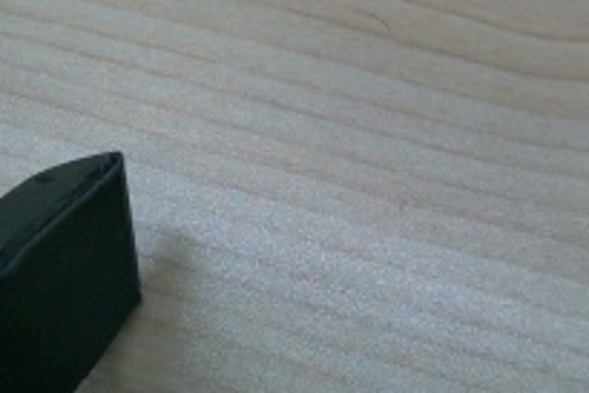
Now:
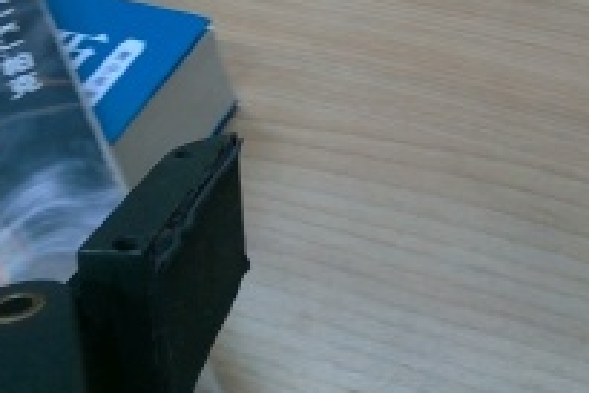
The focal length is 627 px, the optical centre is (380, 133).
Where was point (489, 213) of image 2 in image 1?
[286, 18]
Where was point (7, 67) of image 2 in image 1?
out of view
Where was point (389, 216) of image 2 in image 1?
[131, 23]
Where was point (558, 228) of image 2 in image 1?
[388, 37]
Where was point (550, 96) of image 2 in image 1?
out of view
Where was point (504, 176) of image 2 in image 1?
out of view
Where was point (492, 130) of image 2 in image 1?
out of view
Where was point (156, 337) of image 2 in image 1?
on the gripper
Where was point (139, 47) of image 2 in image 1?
out of view
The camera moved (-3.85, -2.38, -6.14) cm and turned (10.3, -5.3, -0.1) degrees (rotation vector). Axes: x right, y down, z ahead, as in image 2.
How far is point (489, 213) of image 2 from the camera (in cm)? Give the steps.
Match in image 1: (286, 18)
Lens distortion: small
With the camera's turn undone = (286, 18) rotated by (-10.3, 5.3, 0.1) degrees = (346, 132)
Shift in x = 346 - 489 = -143 px
Pixels from centre = 346 - 380 = -34 px
Depth = (focal length * move right - pixels from centre * move ahead) / shift = (627 * (-3.85) - (-34) * (-6.14)) / (-143) = (-2413.95 - 208.76) / (-143) = -2622.71 / (-143) = 18.3 cm
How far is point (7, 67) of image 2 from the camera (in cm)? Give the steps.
Match in image 1: out of view, so can't triangulate
Depth by eye: about 16.1 cm
